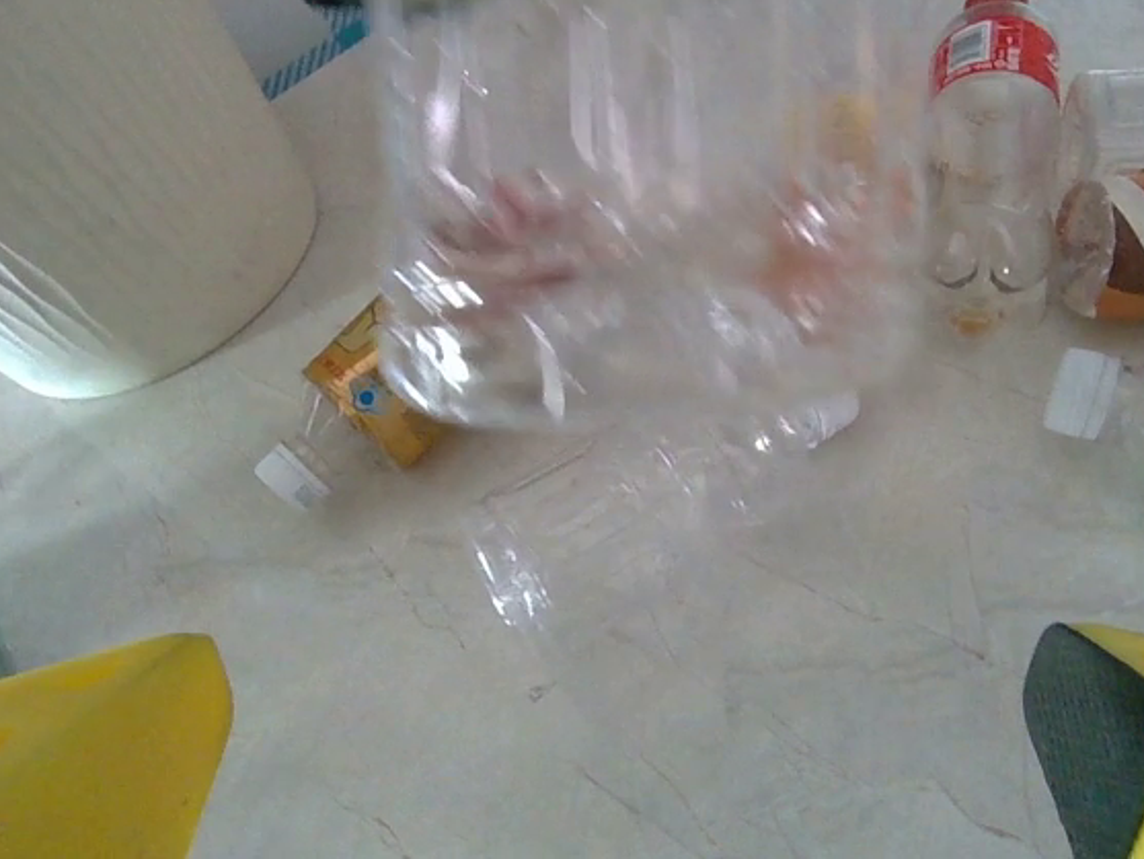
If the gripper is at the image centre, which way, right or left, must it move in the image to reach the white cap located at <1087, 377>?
right
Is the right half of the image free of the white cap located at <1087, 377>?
no
